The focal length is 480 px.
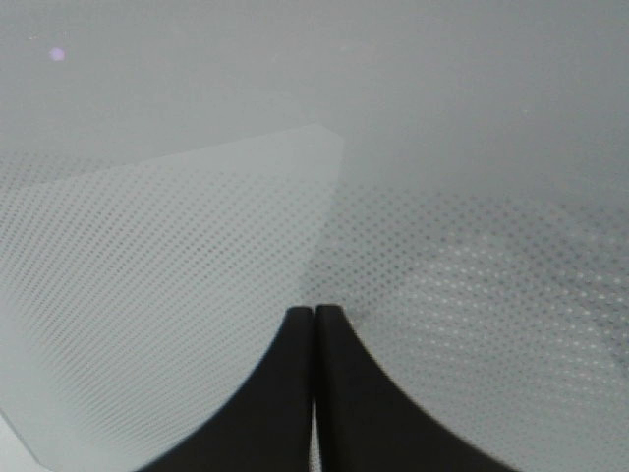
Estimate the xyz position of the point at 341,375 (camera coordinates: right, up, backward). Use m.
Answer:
(0.005, -0.028, -0.085)

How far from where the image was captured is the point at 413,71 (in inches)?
4.52

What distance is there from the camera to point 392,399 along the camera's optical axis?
77mm

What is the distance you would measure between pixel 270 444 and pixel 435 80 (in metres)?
0.087

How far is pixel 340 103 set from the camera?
122 mm

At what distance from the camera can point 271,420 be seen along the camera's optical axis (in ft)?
0.233

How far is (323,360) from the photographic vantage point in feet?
0.304

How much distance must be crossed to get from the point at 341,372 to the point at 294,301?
0.219ft

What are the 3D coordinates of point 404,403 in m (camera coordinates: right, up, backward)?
(0.014, -0.029, -0.076)

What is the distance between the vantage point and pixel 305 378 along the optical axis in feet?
0.282

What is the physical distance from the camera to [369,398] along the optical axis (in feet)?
0.254

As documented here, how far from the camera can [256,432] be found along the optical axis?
0.068 metres

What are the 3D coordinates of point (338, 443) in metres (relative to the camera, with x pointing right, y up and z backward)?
(0.004, -0.031, -0.066)

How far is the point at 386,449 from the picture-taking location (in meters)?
0.063
